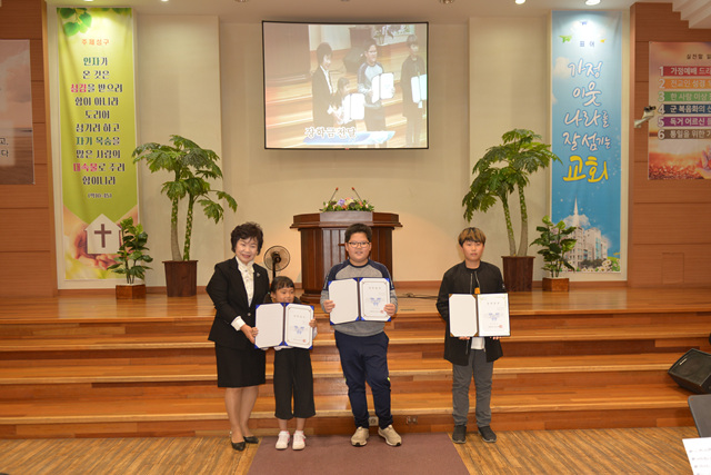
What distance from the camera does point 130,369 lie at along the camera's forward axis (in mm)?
4297

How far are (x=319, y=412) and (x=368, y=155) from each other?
5.20 m

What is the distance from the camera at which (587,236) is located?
772cm

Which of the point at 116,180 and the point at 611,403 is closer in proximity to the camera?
the point at 611,403

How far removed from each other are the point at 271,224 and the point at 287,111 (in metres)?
1.71

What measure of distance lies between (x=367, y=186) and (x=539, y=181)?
8.57ft

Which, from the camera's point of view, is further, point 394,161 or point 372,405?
point 394,161

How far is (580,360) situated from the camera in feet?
14.4

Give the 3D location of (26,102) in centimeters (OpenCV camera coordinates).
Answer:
(-456, -186, 729)

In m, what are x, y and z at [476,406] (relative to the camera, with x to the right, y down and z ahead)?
(0.82, 1.15, 3.58)

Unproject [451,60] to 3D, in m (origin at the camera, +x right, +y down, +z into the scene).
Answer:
(1.49, -2.75, 8.19)

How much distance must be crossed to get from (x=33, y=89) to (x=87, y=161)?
1.19 m

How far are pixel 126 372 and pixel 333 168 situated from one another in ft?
15.5

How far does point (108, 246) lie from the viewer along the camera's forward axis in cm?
747

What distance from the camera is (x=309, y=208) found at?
813 centimetres

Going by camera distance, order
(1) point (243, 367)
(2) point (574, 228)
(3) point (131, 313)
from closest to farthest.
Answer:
1. (1) point (243, 367)
2. (3) point (131, 313)
3. (2) point (574, 228)

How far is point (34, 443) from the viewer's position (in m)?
3.61

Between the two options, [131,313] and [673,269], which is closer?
[131,313]

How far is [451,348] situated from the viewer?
11.4 feet

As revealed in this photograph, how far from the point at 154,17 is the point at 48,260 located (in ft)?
12.5

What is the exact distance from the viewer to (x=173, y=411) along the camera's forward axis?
376 centimetres

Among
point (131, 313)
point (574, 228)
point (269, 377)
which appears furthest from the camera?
point (574, 228)

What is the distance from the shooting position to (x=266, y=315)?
325 centimetres
